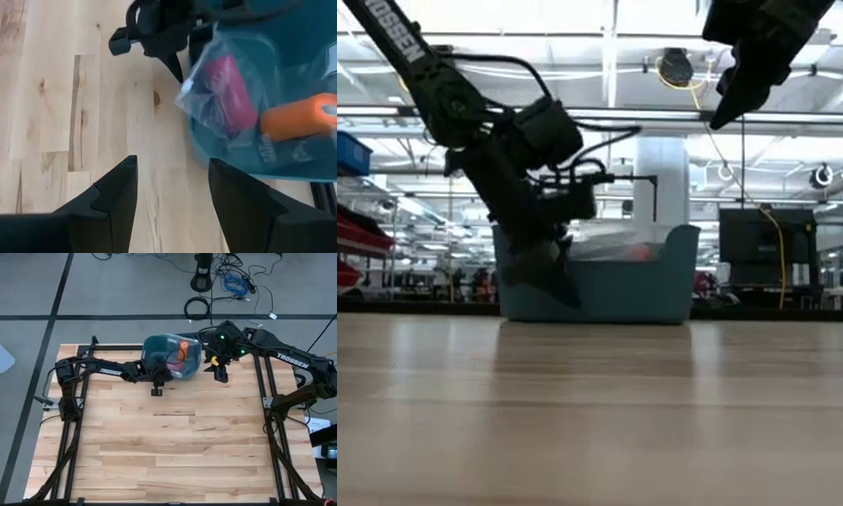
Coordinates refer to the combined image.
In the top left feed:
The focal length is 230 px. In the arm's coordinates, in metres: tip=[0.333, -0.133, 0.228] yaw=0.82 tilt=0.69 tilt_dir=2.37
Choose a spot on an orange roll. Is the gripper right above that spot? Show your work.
Orange roll: at (304, 115)
Going straight down, the gripper lands at: (158, 192)
Error right in the picture ≈ 0.176 m
Error up in the picture ≈ 0.087 m
Picture right, in the arm's axes = (cos(yaw), sin(yaw)) = (cos(0.82), sin(0.82)) = (0.682, 0.731)
Picture up, in the arm's axes = (-sin(yaw), cos(yaw)) = (-0.731, 0.682)
Move = error right × picture right + error up × picture up = 0.176 × (0.682, 0.731) + 0.087 × (-0.731, 0.682) = (0.056, 0.188) m
Goal = tip + move = (0.333, -0.133) + (0.056, 0.188) = (0.389, 0.055) m
Distance to move = √(0.056² + 0.188²) = 0.196 m
Lined up (within 0.02 m)? 0.196 ≥ 0.02, so no
